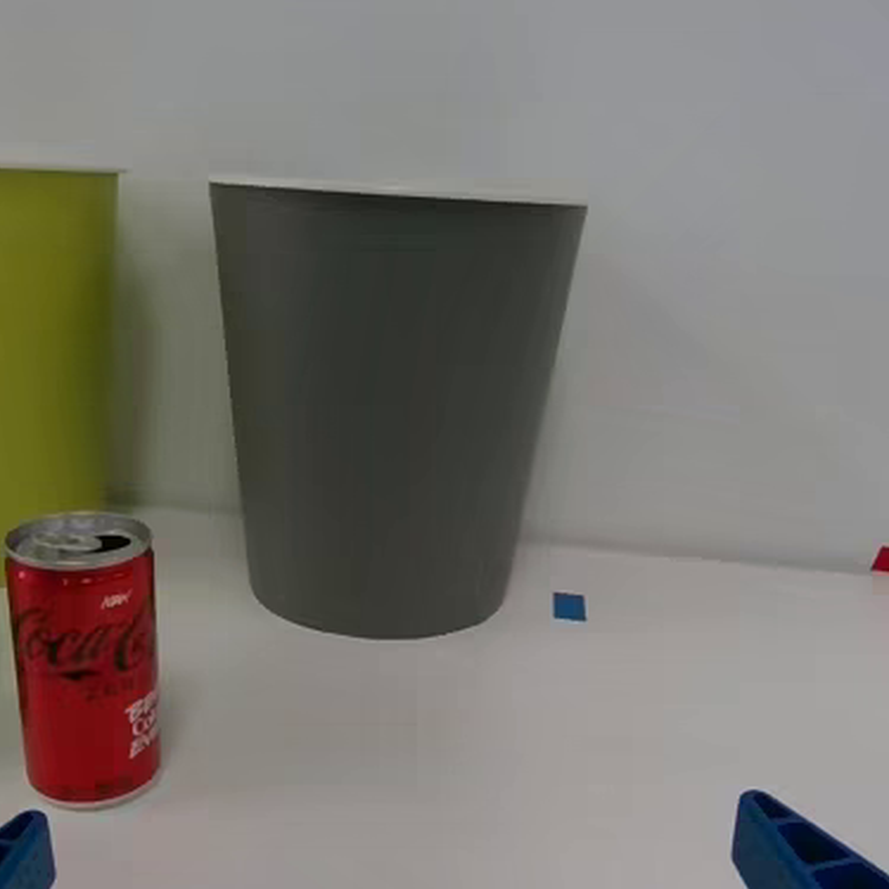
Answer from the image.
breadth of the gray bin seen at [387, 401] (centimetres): 17
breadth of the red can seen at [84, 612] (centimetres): 5
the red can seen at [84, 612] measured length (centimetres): 11
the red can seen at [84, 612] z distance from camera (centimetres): 33
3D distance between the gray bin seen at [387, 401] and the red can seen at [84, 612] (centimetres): 19
